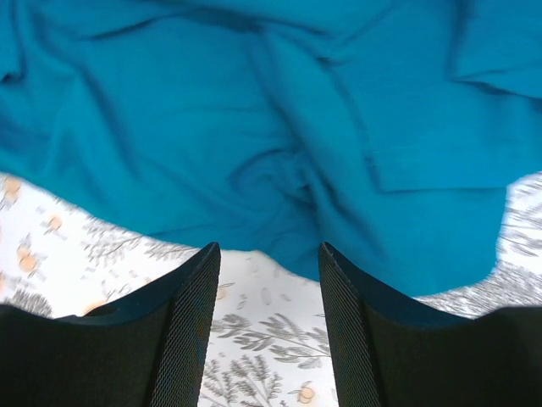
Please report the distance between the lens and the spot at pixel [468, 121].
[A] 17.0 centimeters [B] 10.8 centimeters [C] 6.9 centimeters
A
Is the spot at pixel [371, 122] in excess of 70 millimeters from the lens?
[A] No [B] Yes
B
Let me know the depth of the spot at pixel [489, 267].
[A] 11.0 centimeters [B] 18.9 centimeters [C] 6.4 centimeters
B
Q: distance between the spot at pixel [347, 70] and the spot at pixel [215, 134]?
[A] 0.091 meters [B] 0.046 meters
A
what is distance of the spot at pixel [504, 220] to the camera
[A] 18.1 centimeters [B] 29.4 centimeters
A
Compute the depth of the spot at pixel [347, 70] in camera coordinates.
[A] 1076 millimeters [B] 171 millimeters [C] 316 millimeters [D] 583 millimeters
B
